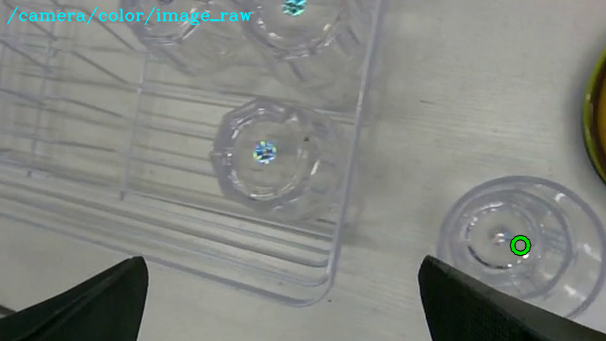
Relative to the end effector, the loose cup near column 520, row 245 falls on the right.
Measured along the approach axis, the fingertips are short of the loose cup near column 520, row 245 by 10.2 centimeters.
